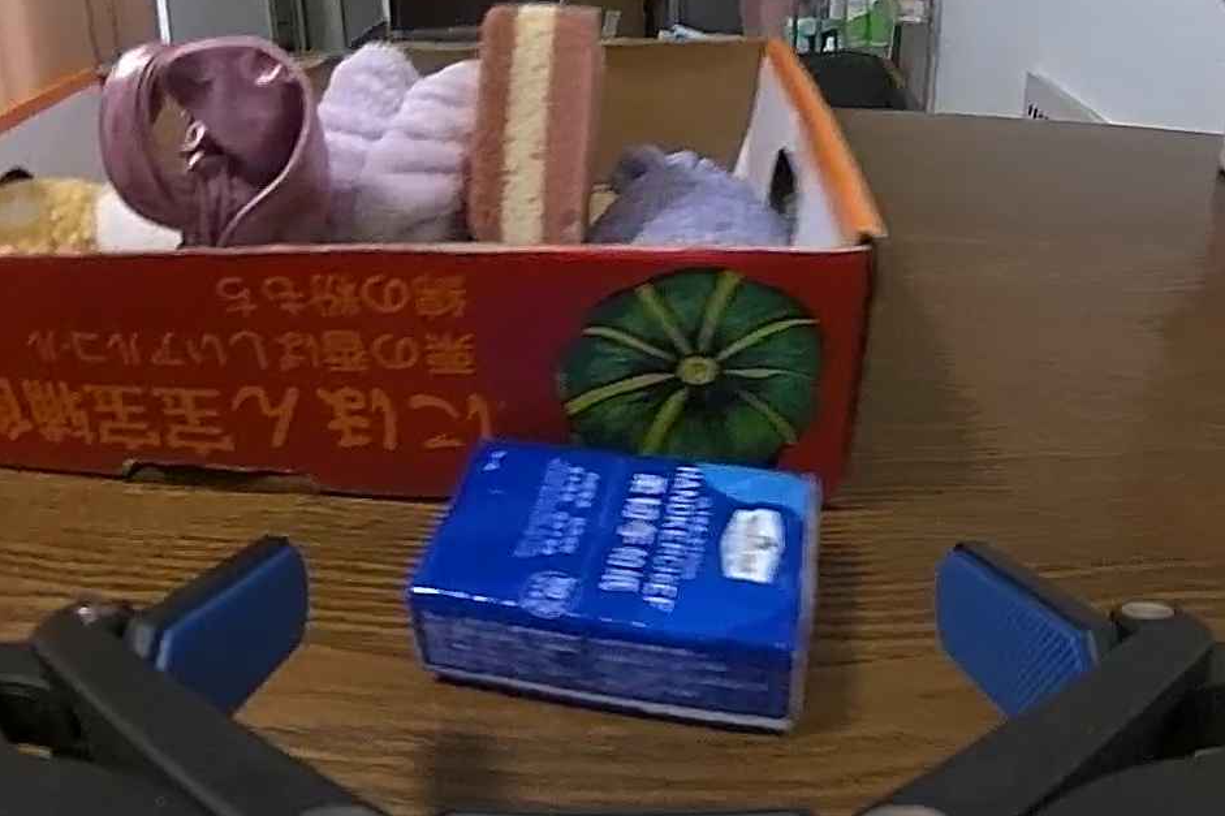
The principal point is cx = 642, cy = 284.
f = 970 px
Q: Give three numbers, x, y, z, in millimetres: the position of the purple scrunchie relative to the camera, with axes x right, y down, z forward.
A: (-103, -38, 249)
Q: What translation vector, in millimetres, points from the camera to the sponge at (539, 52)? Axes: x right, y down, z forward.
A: (-24, -74, 261)
